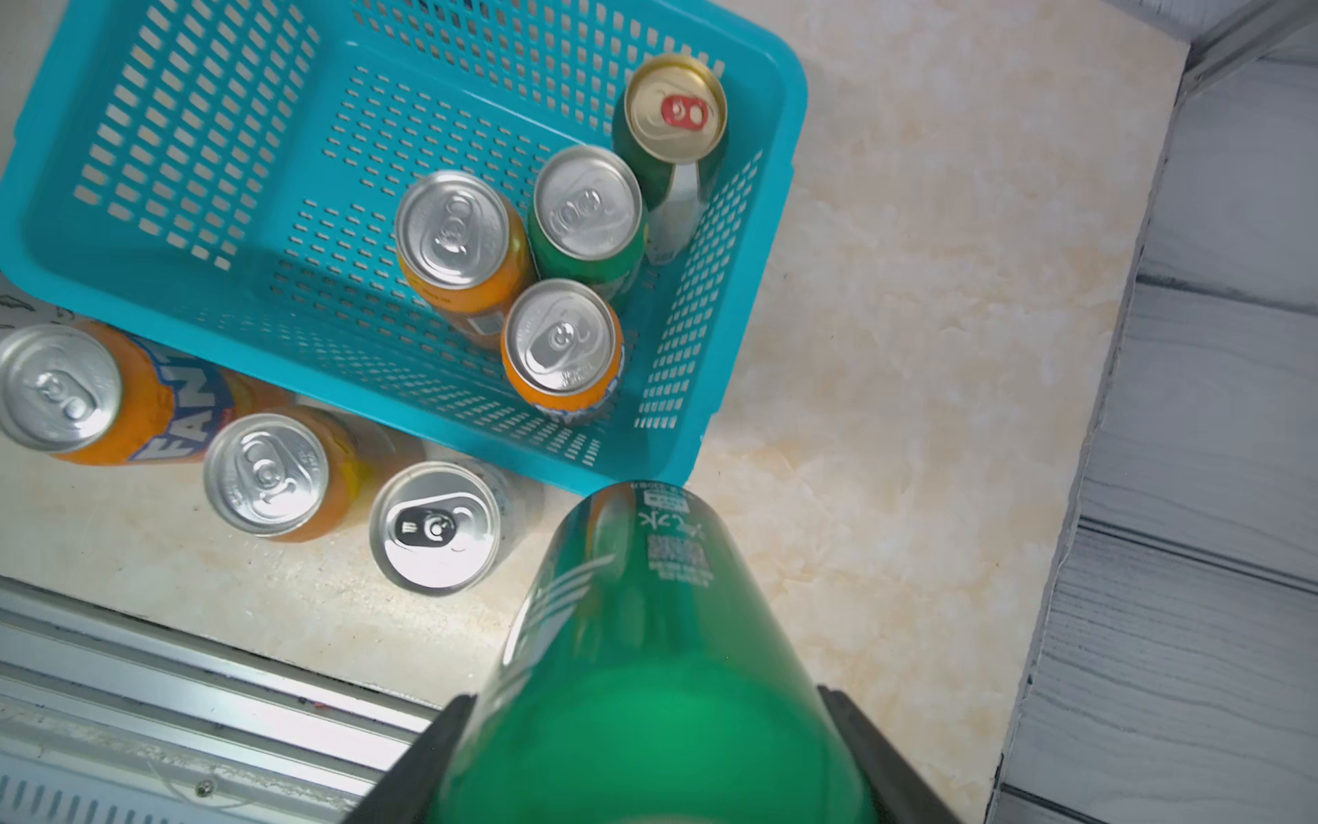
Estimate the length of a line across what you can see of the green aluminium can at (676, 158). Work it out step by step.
True span: about 5.3 cm
Endpoints: (625, 160), (723, 157)
Span in the image = sqrt((723 - 625)^2 + (160 - 157)^2) = 98 px
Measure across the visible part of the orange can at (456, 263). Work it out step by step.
True span: about 6.1 cm
Endpoints: (428, 302), (505, 198)
Span in the image = sqrt((505 - 428)^2 + (302 - 198)^2) = 129 px
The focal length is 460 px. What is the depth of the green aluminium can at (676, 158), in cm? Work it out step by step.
Distance = focal length * true span / span in the image = 460 * 5.3 / 98 = 24.9 cm
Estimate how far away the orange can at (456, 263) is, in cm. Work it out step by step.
Distance = focal length * true span / span in the image = 460 * 6.1 / 129 = 21.8 cm
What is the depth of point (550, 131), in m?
0.34
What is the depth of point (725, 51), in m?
0.26
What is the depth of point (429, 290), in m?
0.23
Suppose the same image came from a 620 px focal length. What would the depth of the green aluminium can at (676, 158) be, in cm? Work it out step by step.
Distance = focal length * true span / span in the image = 620 * 5.3 / 98 = 33.5 cm
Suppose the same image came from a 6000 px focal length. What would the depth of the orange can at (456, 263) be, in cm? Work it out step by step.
Distance = focal length * true span / span in the image = 6000 * 6.1 / 129 = 283.7 cm
